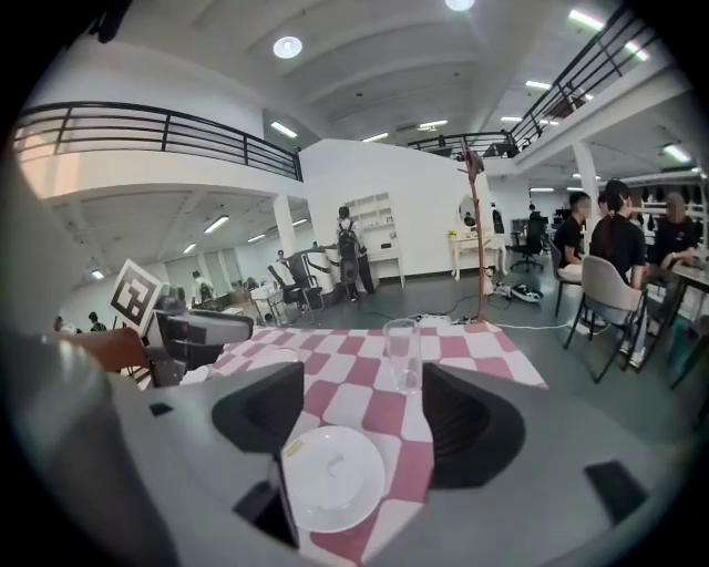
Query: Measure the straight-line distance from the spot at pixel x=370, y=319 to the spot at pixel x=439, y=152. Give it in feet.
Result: Around 17.0 feet
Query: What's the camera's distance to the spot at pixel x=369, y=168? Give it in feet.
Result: Around 10.4 feet
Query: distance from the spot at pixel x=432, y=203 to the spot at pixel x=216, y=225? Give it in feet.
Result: Around 16.0 feet
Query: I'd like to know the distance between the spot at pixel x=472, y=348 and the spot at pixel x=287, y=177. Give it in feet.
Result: Around 14.1 feet
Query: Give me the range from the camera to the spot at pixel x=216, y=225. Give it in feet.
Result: Around 10.3 feet
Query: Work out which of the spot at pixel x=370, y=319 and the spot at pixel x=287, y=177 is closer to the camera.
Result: The spot at pixel x=370, y=319
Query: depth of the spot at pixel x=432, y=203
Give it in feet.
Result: Around 10.0 feet
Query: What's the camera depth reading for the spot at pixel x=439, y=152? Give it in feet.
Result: Around 12.9 feet
